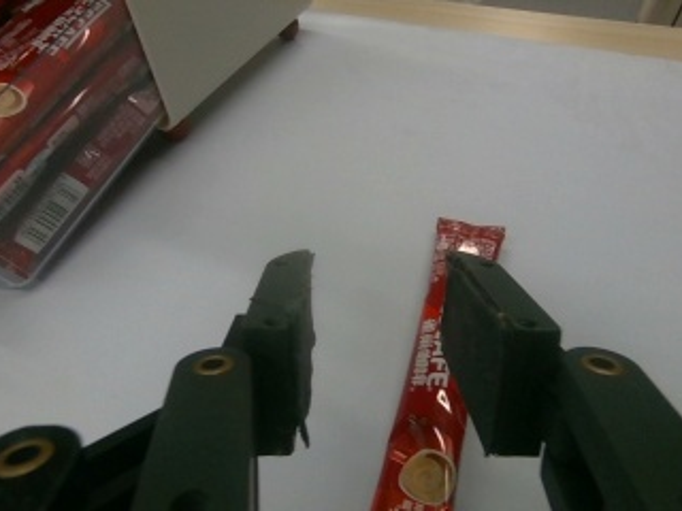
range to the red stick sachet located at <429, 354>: 14.8cm.
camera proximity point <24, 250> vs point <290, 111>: Point <24, 250>.
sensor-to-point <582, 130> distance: 24.0cm.
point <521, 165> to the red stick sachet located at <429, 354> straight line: 12.2cm.
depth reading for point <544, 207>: 20.6cm.
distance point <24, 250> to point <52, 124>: 5.0cm.
